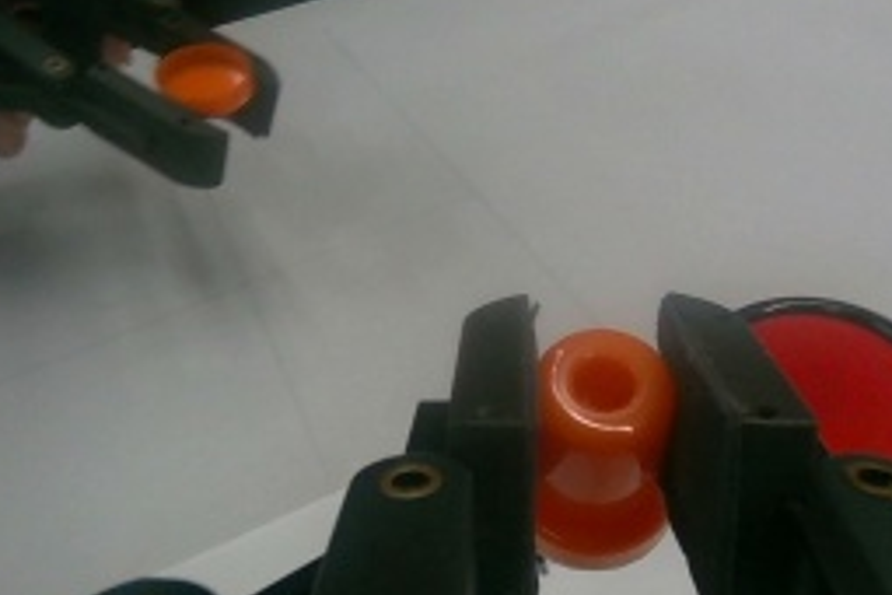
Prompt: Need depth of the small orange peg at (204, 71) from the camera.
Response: 219 mm

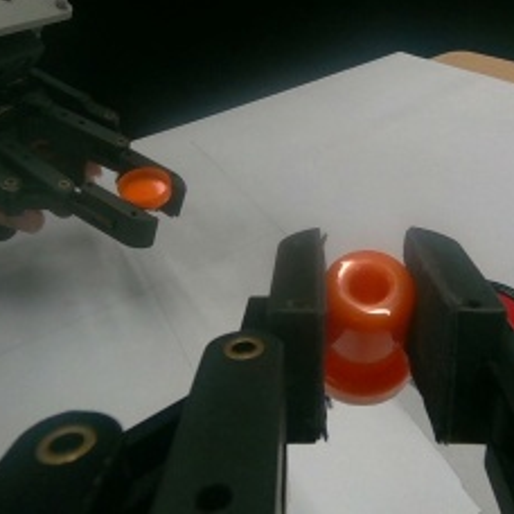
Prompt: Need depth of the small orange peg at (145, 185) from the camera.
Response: 255 mm

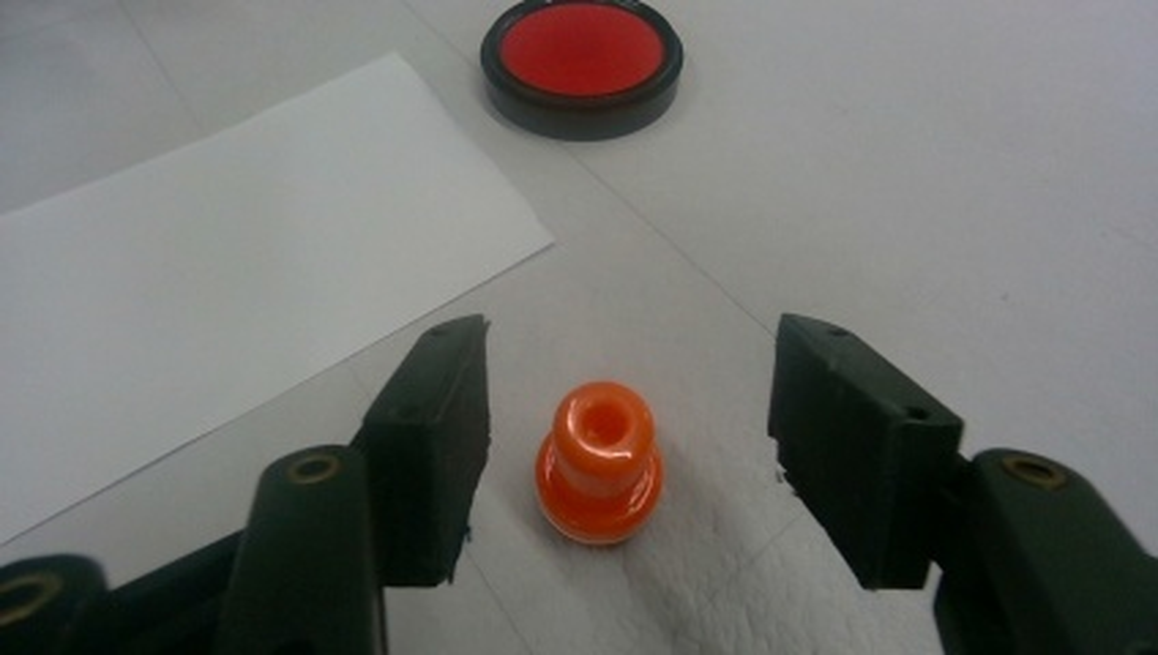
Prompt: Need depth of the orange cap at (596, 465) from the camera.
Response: 100 mm

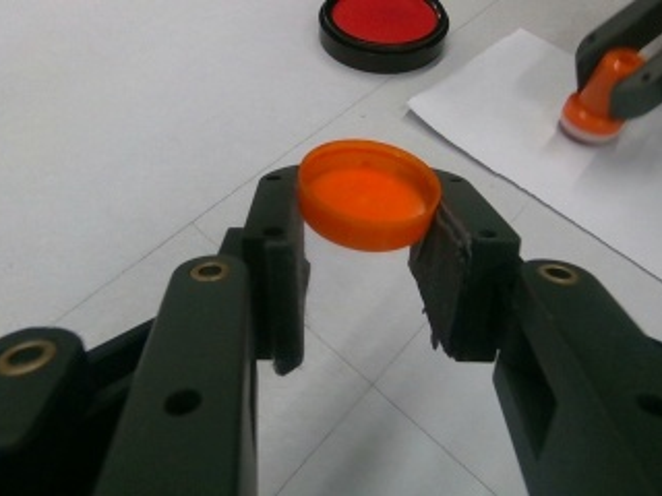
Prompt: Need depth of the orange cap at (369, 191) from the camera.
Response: 82 mm

